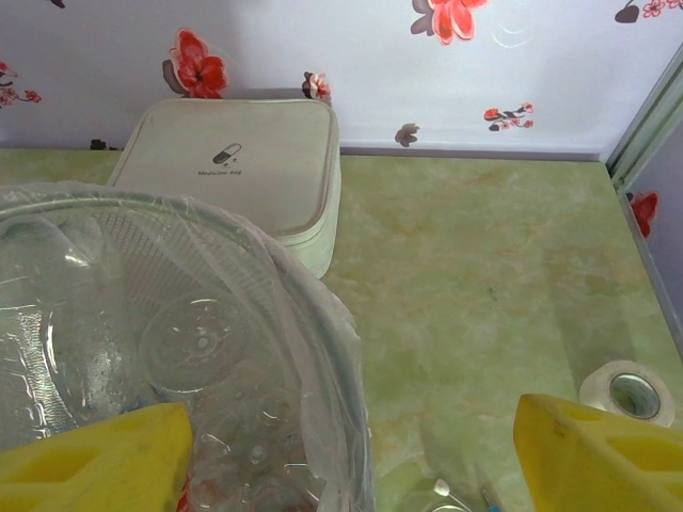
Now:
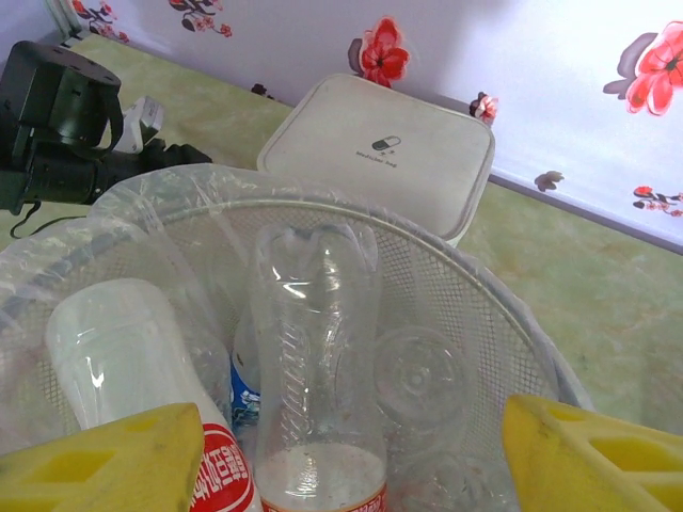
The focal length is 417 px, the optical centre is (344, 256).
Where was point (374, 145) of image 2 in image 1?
[214, 160]
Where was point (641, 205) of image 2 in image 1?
[496, 127]
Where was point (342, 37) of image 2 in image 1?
[150, 65]
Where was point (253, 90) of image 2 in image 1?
[91, 147]
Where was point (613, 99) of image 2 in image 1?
[424, 38]
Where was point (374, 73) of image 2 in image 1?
[198, 89]
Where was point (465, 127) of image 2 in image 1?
[302, 111]
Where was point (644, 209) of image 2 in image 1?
[500, 130]
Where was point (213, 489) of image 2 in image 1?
out of view
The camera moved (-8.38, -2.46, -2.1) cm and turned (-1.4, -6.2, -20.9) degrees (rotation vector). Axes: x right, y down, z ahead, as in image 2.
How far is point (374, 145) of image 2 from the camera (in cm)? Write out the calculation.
Same point in image 1: (214, 160)
Lens distortion: small
Corrected for the turn = (214, 160) rotated by (1.4, 6.2, 20.9) degrees = (304, 120)
Parallax in x = 304 - 374 = -70 px
Pixels from centre = 304 - 344 = -40 px
Depth = (focal length * move right - pixels from centre * move ahead) / parallax = (417 * (-8.38) - (-40) * (-2.1)) / (-70) = (-3494.46 - 84) / (-70) = -3578.46 / (-70) = 51.1 cm
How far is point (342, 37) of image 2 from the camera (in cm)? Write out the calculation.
Same point in image 1: (150, 65)
Lens distortion: small
Corrected for the turn = (150, 65) rotated by (1.4, 6.2, 20.9) degrees = (279, 12)
Parallax in x = 279 - 342 = -63 px
Pixels from centre = 279 - 344 = -65 px
Depth = (focal length * move right - pixels from centre * move ahead) / parallax = (417 * (-8.38) - (-65) * (-2.1)) / (-63) = (-3494.46 - 136.5) / (-63) = -3630.96 / (-63) = 57.6 cm
